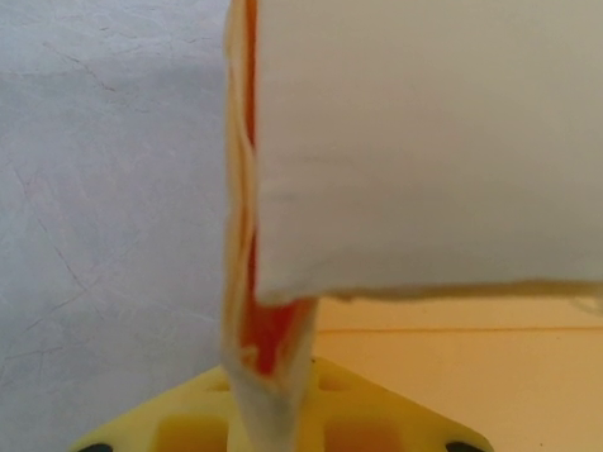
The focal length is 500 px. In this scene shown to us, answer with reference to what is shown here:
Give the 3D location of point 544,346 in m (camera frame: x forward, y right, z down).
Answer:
(0.134, 0.063, 0.031)

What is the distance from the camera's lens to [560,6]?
0.201 feet

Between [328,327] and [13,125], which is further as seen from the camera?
[13,125]

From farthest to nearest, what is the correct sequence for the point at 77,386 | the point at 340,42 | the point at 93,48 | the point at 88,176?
the point at 93,48 → the point at 88,176 → the point at 77,386 → the point at 340,42

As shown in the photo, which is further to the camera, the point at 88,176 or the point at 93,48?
the point at 93,48

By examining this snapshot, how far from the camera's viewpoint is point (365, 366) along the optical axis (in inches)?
4.99

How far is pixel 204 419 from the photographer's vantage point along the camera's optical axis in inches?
2.77

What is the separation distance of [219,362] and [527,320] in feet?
0.269

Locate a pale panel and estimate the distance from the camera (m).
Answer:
(470, 113), 0.056 m

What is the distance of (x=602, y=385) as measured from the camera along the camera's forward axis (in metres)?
0.130

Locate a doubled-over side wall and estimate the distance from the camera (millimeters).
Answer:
[271,353], 56 millimeters

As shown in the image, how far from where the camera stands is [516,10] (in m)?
0.061

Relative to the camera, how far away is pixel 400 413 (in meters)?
0.071

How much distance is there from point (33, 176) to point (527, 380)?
0.148 m

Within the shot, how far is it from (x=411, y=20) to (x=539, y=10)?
16 mm

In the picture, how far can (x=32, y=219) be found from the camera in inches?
5.45

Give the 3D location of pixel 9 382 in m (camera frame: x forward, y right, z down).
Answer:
(0.118, -0.071, 0.038)

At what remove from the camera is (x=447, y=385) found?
12.7 centimetres

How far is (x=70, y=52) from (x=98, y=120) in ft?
0.111
